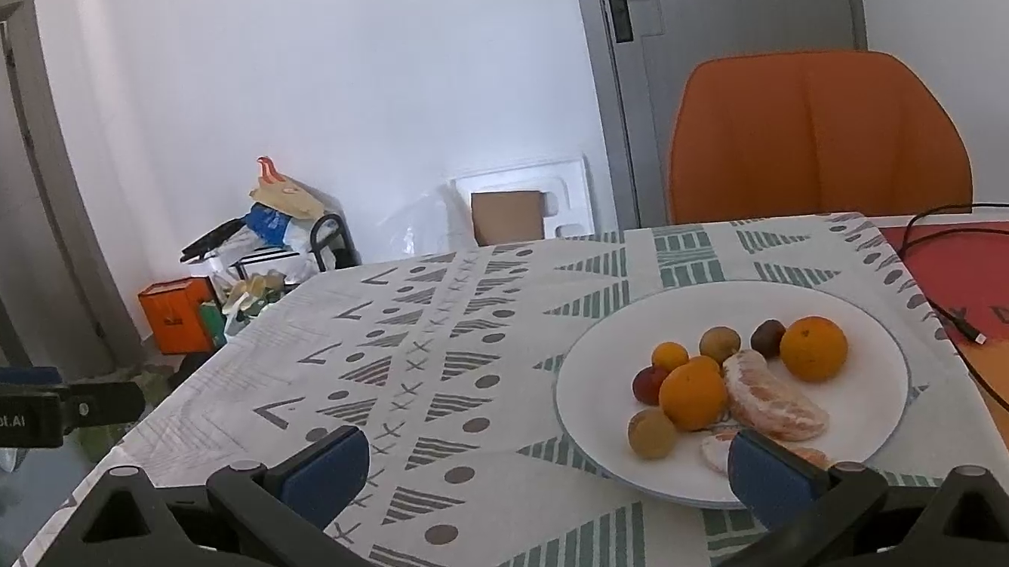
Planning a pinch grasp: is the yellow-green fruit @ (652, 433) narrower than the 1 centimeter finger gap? no
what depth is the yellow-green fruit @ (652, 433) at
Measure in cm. The camera is 28.7 centimeters from the yellow-green fruit @ (652, 433).
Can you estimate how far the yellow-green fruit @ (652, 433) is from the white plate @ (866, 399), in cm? It comes to 12.3 centimeters.
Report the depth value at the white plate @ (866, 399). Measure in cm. Maybe 27.2 centimeters.
